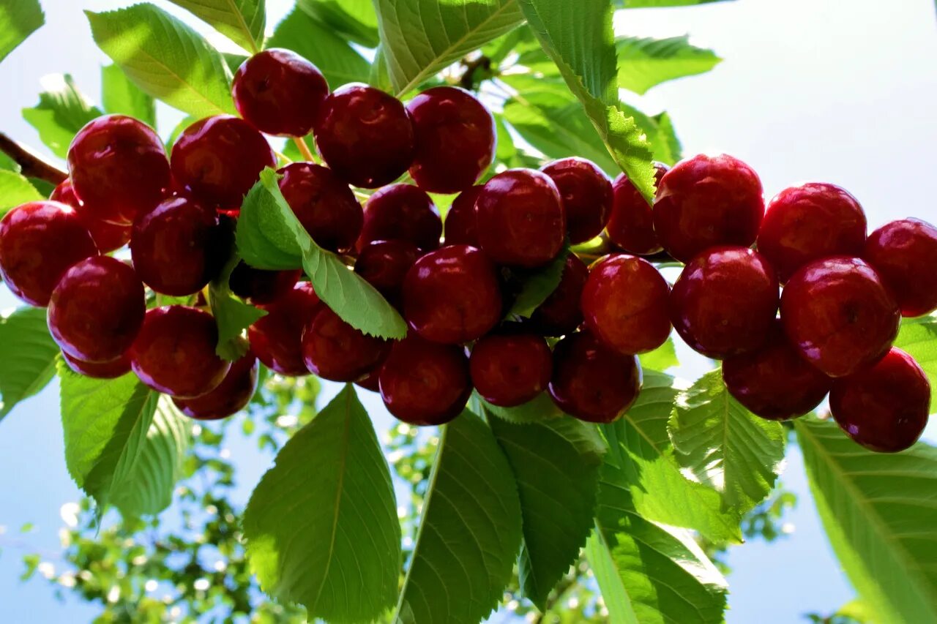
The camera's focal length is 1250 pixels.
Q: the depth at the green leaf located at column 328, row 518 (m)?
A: 0.31
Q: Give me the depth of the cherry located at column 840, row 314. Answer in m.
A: 0.23
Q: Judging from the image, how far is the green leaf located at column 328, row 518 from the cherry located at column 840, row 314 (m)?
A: 0.14
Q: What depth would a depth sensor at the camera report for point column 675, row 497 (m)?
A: 0.32
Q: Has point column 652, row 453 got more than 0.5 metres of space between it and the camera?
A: nope
